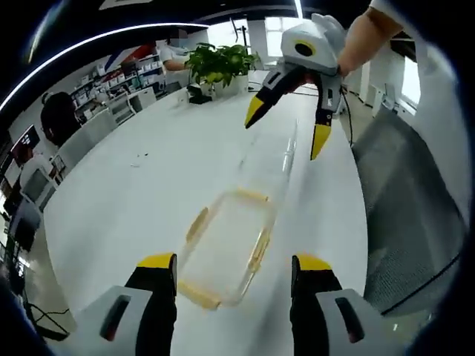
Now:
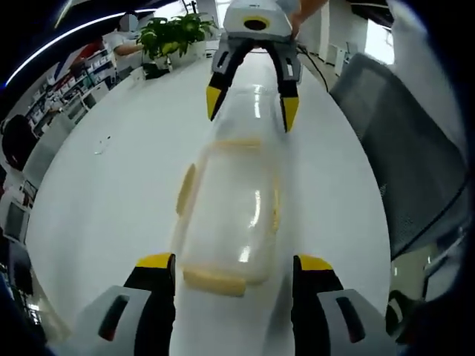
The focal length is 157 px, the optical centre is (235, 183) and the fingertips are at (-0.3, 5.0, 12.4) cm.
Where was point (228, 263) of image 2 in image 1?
[212, 285]
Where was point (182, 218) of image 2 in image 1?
[189, 244]
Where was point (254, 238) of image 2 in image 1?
[238, 272]
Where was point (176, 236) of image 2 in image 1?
[181, 256]
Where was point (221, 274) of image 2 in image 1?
[204, 292]
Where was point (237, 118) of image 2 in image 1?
[259, 169]
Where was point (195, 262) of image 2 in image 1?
[189, 278]
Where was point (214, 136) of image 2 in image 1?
[237, 179]
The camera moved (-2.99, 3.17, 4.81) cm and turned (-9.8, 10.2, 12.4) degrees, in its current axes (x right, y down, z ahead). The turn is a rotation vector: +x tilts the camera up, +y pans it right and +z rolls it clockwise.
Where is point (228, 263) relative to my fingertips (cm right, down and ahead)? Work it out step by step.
Same point in image 1: (212, 285)
Lens distortion: large, but it has little effect on this depth
Without the rotation = (212, 285) rotated by (9.8, -10.2, -12.4) degrees = (205, 258)
Disparity in x = 205 - 228 = -23 px
Pixels from centre = 205 - 235 = -30 px
Depth = (focal length × move right - pixels from centre × move ahead) / disparity = (157 × (-2.99) - (-30) × 4.81) / (-23) = (-469.43 - (-144.3)) / (-23) = -325.13 / (-23) = 14.1 cm
Right of the camera ≈ -0.7 cm
Down from the camera ≈ 7.9 cm
Offset = (right, down, depth) - fingertips = (-0.7, 7.9, 14.1) - (-0.3, 5.0, 12.4) = (-0.4, 2.9, 1.7) cm
Would closing now pinch that exact spot? no
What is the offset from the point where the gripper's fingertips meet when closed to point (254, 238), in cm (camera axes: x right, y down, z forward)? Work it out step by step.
Same point in image 1: (238, 272)
Lens distortion: too large to triangulate
Depth ≈ 16.1 cm
Right of the camera ≈ 2.1 cm
Down from the camera ≈ 5.9 cm
Offset = (right, down, depth) - fingertips = (2.1, 5.9, 16.1) - (-0.3, 5.0, 12.4) = (2.4, 0.9, 3.7) cm
Would closing now pinch that exact spot? no
